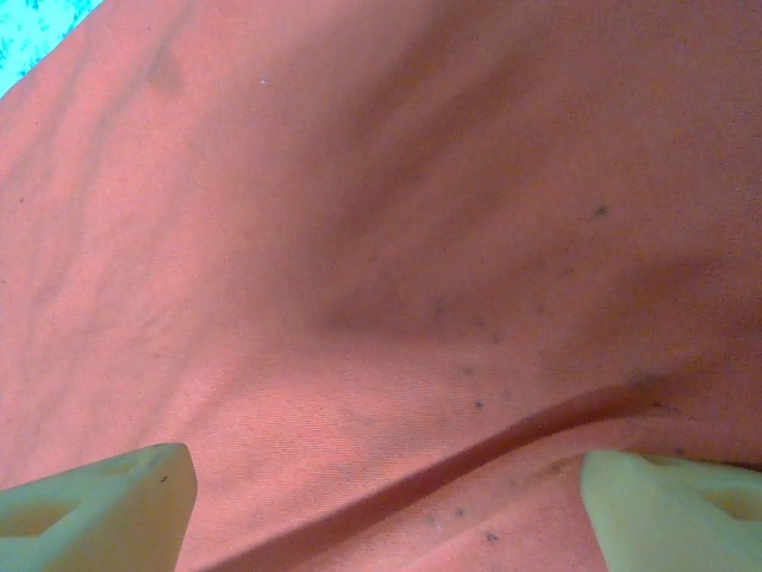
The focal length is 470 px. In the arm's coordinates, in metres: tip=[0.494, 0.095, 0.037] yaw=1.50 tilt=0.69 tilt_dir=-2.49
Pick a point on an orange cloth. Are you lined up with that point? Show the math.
Orange cloth: at (398, 256)
Spot straight below the gripper: (429, 438)
Offset right in the image ≈ -0.007 m
Offset up in the image ≈ 0.044 m
Image right, in the arm's axes = (cos(yaw), sin(yaw)) = (cos(1.50), sin(1.50)) = (0.071, 0.997)
Image up, in the arm's axes = (-sin(yaw), cos(yaw)) = (-0.997, 0.071)
Move = offset right × image right + offset up × image up = -0.007 × (0.071, 0.997) + 0.044 × (-0.997, 0.071) = (-0.044, -0.004) m
Goal = tip + move = (0.494, 0.095) + (-0.044, -0.004) = (0.450, 0.091) m
Length of the move = √((-0.044)² + (-0.004)²) = 0.044 m
Lined up (within 0.02 m)? 0.044 ≥ 0.02, so no
